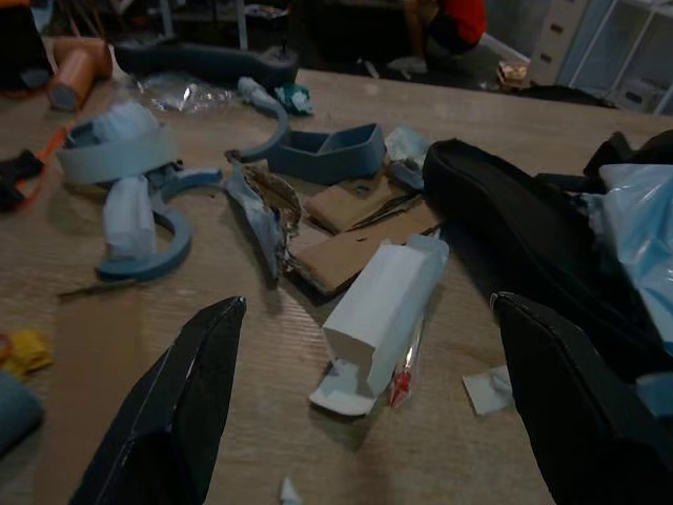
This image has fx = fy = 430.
> Say how far the white carton box at column 385, row 294 is from the spot at pixel column 202, row 256.
1: 125mm 2: 69mm
1
> Say how far the spot at pixel column 174, row 213 is from the spot at pixel column 61, row 211.
1: 85mm 2: 42mm
1
> Say how far the spot at pixel column 550, row 291 is from the spot at pixel column 52, row 40.
1: 345mm 2: 885mm 3: 553mm
3
> Say how far the spot at pixel column 157, row 421 is from the spot at pixel column 230, row 371.
1: 112mm 2: 32mm 3: 17mm 4: 60mm
2
> Nearer to camera: the white carton box at column 385, row 294, or the spot at pixel column 174, row 213?
1: the white carton box at column 385, row 294 2: the spot at pixel column 174, row 213
1
> Give the depth of the spot at pixel column 157, row 421 relative to the camera.
1: 35mm 2: 65mm
2
> Is the separation between the spot at pixel column 61, row 211 and the camera under 200mm?
1: Yes 2: No
2
